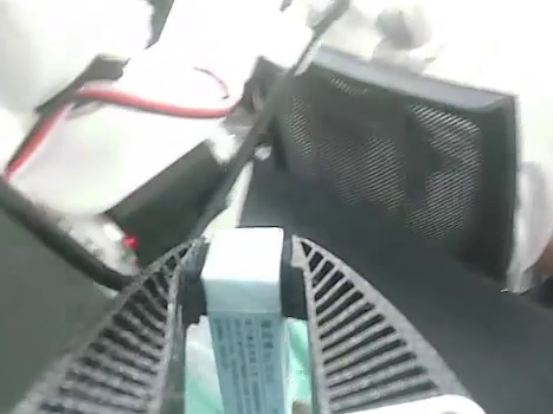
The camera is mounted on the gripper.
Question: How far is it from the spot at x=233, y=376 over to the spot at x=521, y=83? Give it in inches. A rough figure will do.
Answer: 15

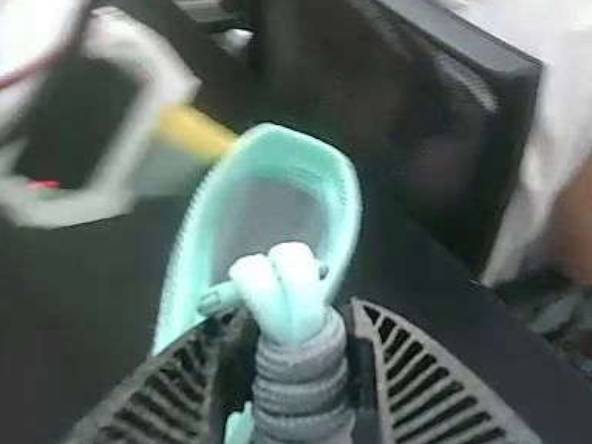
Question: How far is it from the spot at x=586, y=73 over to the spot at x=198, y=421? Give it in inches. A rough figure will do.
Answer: 17

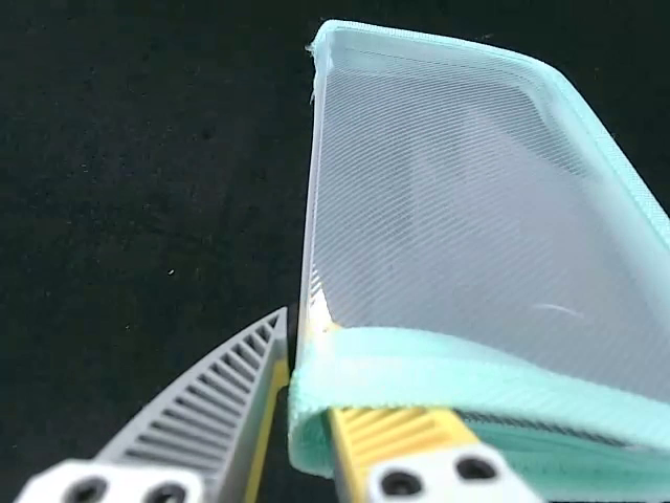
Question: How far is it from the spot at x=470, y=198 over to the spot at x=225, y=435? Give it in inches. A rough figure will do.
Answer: 6

